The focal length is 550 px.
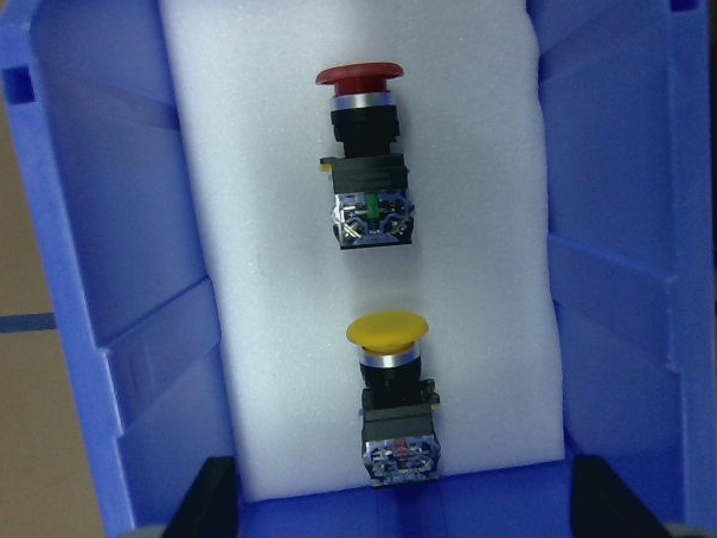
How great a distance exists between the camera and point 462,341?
0.908ft

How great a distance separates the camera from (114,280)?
7.43 inches

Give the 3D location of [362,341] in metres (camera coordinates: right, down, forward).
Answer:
(0.002, 0.033, 0.247)

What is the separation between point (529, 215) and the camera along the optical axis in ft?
0.869

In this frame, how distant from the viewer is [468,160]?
0.262 metres

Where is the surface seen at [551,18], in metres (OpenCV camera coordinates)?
(0.081, -0.106, 0.230)

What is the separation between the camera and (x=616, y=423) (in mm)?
215

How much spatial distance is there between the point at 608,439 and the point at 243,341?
17.3 centimetres

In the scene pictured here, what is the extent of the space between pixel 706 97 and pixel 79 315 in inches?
7.70

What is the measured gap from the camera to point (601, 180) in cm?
20.4

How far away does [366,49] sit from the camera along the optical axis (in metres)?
0.255

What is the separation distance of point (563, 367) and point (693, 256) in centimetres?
12.3

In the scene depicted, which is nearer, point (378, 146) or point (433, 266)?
point (378, 146)

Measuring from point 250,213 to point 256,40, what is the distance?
80mm

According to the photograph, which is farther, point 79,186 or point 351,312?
point 351,312

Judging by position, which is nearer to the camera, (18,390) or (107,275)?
(107,275)

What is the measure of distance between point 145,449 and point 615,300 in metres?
0.177

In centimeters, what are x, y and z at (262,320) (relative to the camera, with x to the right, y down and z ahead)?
(-4.8, 2.6, 27.8)

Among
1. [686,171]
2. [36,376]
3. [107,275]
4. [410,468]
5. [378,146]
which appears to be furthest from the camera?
[36,376]

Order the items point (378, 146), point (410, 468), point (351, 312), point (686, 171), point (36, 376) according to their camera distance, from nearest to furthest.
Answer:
point (686, 171), point (378, 146), point (410, 468), point (351, 312), point (36, 376)

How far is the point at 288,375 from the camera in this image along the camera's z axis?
0.282 meters

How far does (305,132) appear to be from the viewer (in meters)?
0.262

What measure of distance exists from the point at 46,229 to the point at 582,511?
16.9 cm
